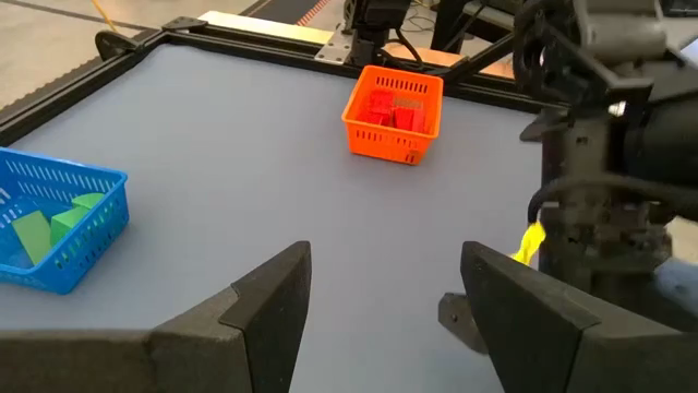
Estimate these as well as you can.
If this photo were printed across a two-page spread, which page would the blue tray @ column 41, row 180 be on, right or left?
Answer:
Left.
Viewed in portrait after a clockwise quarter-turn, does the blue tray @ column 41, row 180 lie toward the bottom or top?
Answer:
Top.
